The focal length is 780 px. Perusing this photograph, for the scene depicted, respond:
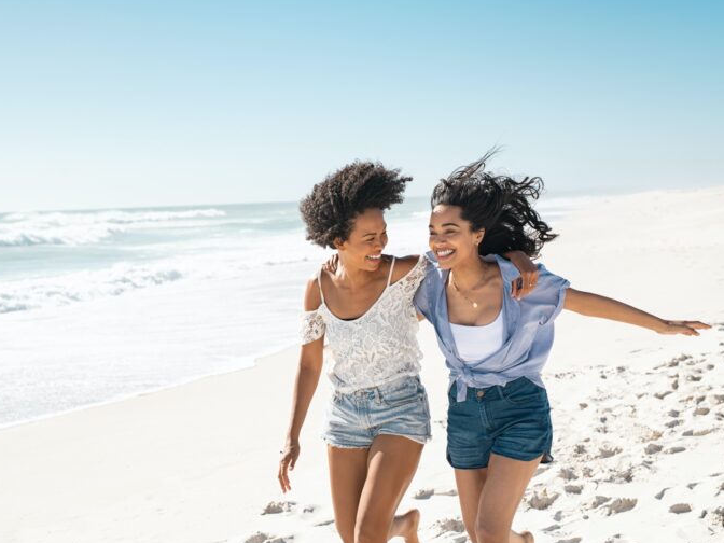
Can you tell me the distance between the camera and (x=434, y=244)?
11.0ft

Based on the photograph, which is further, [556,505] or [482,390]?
[556,505]

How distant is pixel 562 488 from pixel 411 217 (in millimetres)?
52580

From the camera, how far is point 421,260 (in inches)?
143

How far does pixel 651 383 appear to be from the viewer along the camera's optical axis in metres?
6.56

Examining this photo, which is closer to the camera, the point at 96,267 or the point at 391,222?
the point at 96,267

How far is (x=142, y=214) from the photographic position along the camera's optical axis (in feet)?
233

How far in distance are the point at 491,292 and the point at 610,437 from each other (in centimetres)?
242

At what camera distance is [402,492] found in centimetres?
329

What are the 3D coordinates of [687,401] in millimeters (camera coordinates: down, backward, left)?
(950, -5770, -2384)

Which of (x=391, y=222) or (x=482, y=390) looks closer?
(x=482, y=390)

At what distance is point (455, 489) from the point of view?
4.78 metres

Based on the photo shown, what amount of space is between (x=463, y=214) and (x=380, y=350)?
2.29 feet

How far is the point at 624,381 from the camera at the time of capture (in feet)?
22.3

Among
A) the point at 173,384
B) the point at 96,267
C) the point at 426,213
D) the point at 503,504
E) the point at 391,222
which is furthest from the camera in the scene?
the point at 426,213

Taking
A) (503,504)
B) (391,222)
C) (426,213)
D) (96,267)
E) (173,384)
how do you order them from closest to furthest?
(503,504)
(173,384)
(96,267)
(391,222)
(426,213)

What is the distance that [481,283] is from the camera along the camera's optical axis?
342 cm

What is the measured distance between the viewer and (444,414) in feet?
21.6

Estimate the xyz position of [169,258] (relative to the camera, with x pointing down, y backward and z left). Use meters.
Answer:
(-0.45, -26.20, 6.46)

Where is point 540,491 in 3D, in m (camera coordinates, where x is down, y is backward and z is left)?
(1.25, -4.45, -1.01)

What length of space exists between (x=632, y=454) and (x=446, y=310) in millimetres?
2125

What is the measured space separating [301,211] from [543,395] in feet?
4.75

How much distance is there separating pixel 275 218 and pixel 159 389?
59524 millimetres
